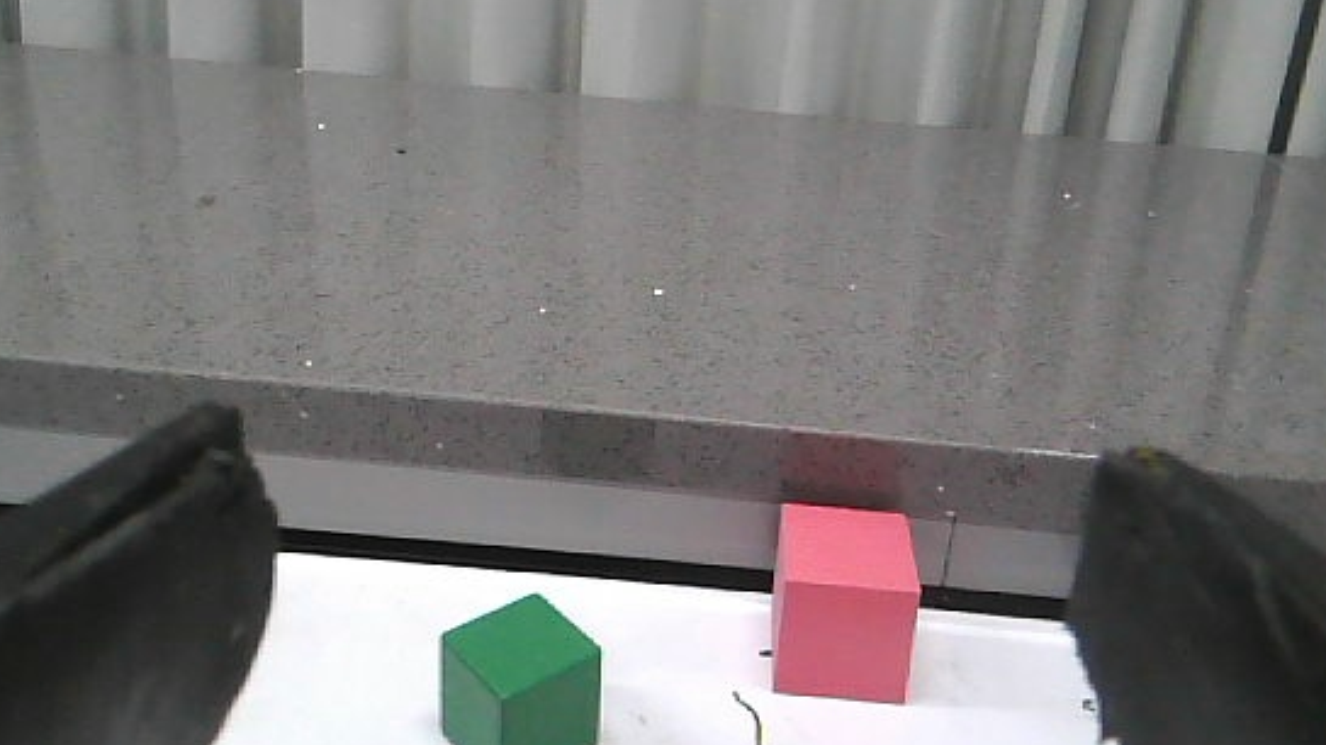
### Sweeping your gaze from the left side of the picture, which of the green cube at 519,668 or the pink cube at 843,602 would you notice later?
the pink cube

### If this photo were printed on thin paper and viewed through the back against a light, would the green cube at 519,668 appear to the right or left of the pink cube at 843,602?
right

